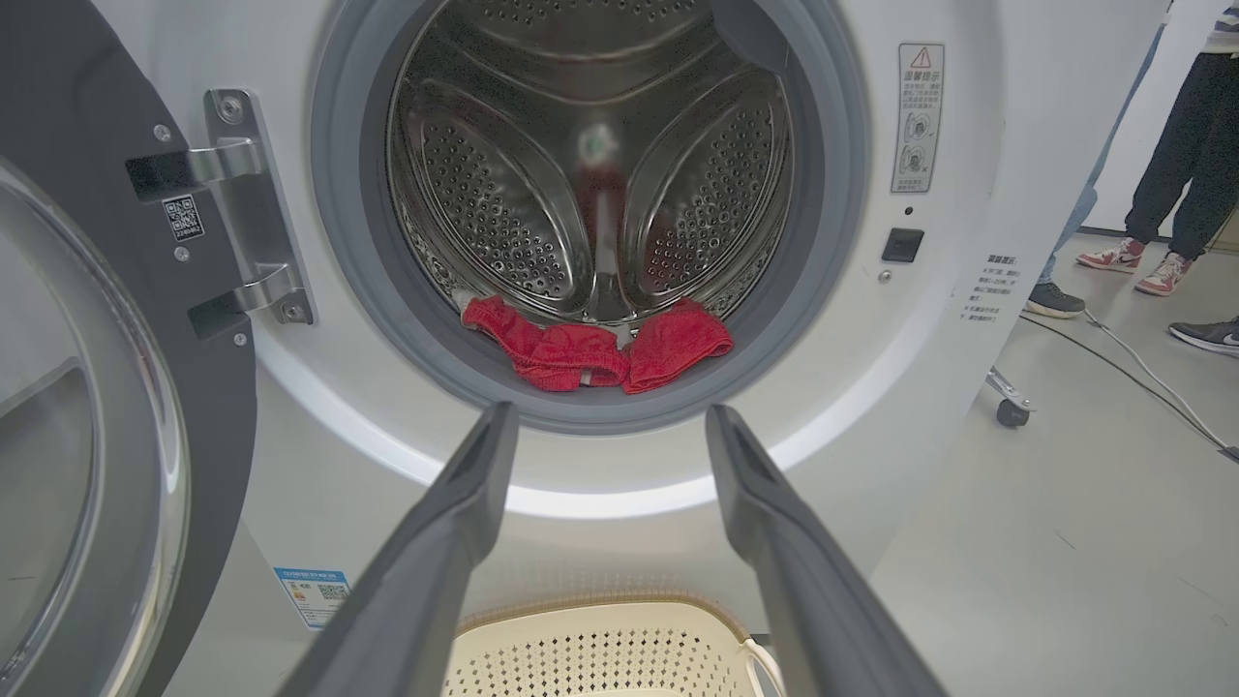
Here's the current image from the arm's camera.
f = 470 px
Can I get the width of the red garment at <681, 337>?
The true width of the red garment at <681, 337> is 7.0 cm.
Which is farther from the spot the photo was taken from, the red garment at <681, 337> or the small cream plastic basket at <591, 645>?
Out of the red garment at <681, 337> and the small cream plastic basket at <591, 645>, the one further from the camera is the small cream plastic basket.
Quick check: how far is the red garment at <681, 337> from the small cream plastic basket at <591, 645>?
The straight-line distance between the red garment at <681, 337> and the small cream plastic basket at <591, 645> is 30.3 cm.
